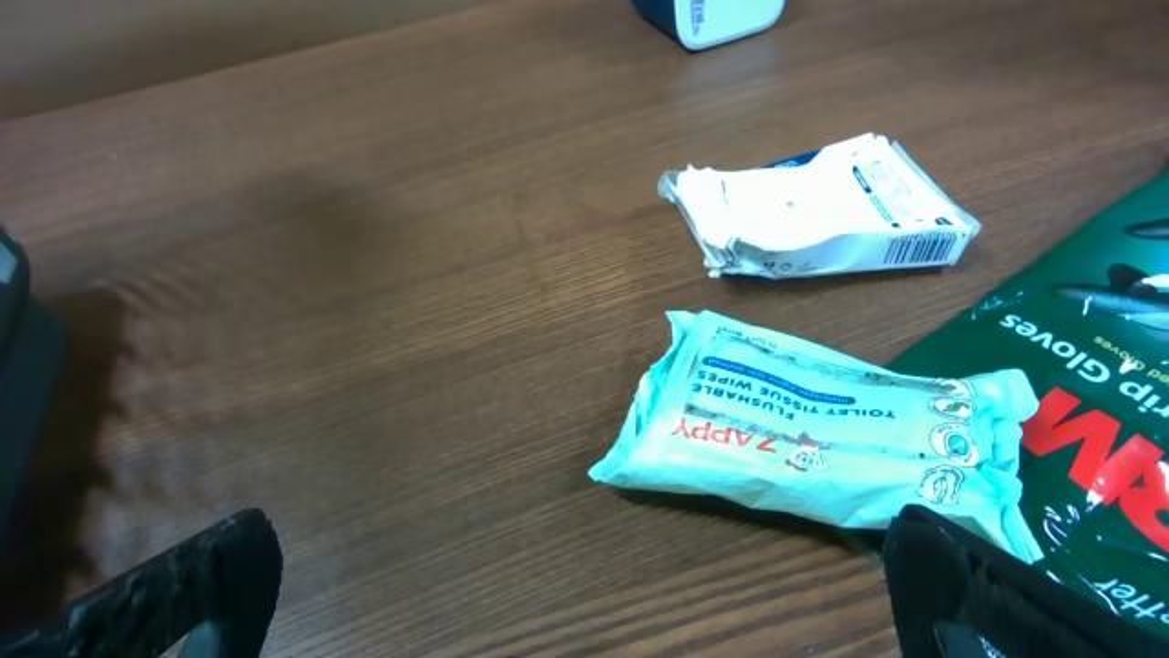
Query: Whats the length of the white printed packet at (842, 209)
I need it in inches.
Result: 4.6
Query: Work out how far the light blue wipes packet at (773, 426) is from the camera's viewpoint. I need it in inches.
Result: 7.1
